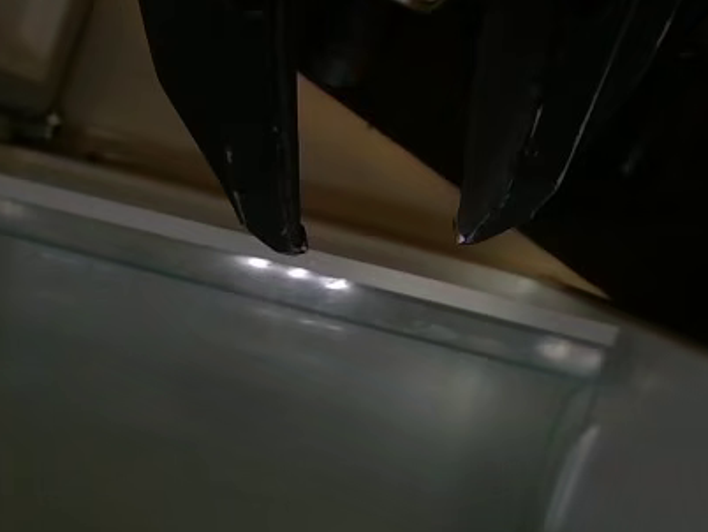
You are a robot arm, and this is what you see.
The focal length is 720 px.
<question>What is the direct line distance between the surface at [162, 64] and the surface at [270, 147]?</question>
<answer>1.5 centimetres</answer>
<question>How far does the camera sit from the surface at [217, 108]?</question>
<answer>7.9 centimetres</answer>
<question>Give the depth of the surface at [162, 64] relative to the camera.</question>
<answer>7.6 centimetres</answer>
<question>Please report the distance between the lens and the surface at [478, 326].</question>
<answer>45.2 centimetres</answer>
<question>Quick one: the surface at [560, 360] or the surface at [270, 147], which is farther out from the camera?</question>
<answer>the surface at [560, 360]</answer>
